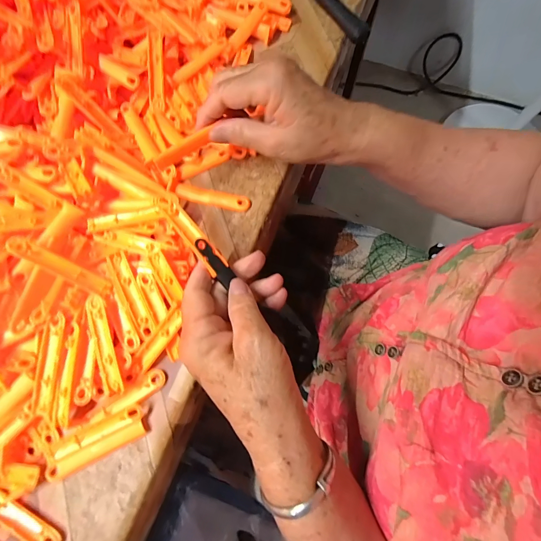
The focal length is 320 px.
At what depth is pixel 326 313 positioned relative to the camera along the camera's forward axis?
443 mm

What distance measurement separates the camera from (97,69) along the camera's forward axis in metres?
0.31

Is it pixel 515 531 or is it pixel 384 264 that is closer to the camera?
pixel 515 531

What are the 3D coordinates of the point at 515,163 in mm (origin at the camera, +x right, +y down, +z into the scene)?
(216, -94, 279)

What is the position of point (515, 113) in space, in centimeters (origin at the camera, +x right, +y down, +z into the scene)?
(97.9, -62.8, 126.7)

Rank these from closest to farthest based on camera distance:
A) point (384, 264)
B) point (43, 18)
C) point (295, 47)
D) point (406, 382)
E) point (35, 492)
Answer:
point (406, 382)
point (35, 492)
point (43, 18)
point (295, 47)
point (384, 264)

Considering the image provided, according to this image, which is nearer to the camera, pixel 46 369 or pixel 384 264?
pixel 46 369

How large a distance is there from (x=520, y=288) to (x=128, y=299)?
10.96 inches

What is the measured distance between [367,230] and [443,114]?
1299 mm

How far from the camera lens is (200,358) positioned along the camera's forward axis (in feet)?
0.65

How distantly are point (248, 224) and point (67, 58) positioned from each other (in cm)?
23.2

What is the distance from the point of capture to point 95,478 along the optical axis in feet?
0.77

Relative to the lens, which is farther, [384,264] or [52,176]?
[384,264]

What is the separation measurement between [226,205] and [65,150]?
0.481 ft

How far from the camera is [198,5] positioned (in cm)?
33.9

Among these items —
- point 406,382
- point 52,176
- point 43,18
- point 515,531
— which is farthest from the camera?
point 43,18

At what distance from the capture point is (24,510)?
0.23m

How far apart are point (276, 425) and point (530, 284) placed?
17.8 centimetres

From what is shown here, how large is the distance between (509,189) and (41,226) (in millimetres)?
408

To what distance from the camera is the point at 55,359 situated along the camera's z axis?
0.784ft

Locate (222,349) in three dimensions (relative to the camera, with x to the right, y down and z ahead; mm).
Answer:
(-31, 51, 202)

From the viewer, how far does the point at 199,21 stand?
0.35 metres

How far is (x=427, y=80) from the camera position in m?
1.33
